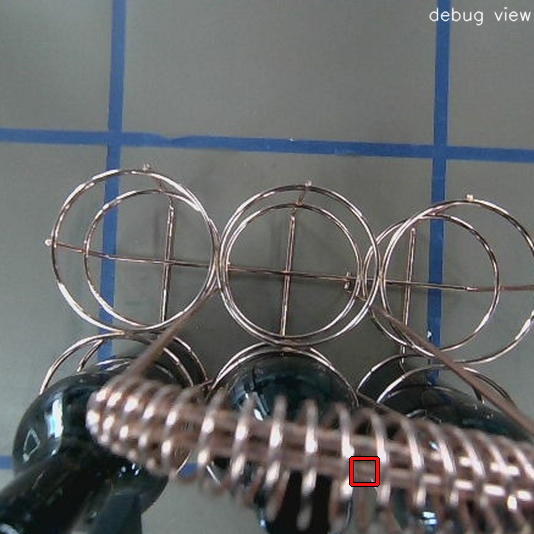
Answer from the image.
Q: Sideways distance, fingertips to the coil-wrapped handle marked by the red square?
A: Right: 0.4 cm.
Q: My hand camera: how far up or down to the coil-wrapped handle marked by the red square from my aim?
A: Up: 3.6 cm.
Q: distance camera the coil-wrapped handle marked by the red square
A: About 9.4 cm.
